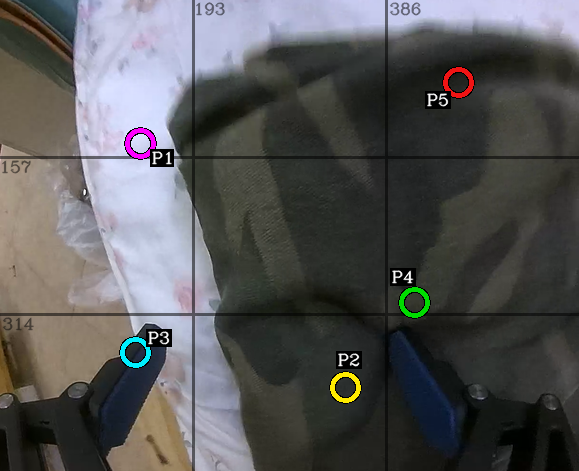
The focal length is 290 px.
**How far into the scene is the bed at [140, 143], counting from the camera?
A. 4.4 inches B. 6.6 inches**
B.

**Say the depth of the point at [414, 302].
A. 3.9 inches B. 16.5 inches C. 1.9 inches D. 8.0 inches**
A.

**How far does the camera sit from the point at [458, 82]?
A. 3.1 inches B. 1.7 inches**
A.

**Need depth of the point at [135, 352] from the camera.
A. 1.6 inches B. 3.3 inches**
B.

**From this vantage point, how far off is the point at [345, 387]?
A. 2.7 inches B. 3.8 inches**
B.

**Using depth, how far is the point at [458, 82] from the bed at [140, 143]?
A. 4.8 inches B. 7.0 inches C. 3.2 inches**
B.

